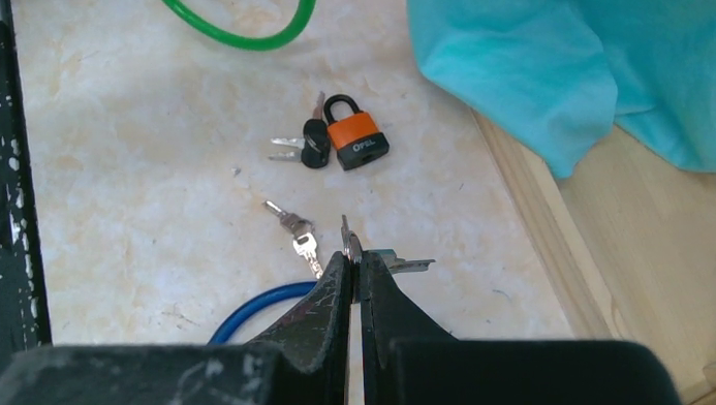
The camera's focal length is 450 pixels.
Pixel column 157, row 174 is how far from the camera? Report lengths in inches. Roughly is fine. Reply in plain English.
Seen from the camera, pixel column 157, row 174 lies at a depth of 16 inches.
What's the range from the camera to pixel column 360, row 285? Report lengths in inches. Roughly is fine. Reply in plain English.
In this image, the depth of pixel column 360, row 285 is roughly 5 inches.
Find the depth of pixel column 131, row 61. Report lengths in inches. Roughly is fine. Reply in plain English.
The range from the camera to pixel column 131, row 61 is 17 inches.
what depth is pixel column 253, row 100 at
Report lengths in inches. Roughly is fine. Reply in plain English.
Pixel column 253, row 100 lies at roughly 17 inches from the camera.
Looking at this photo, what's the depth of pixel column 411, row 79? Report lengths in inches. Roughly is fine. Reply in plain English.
Looking through the camera, pixel column 411, row 79 is about 17 inches away.
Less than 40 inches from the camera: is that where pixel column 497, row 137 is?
yep
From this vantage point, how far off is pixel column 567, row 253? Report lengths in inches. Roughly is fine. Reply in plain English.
The distance between the camera and pixel column 567, row 253 comes out to 14 inches.
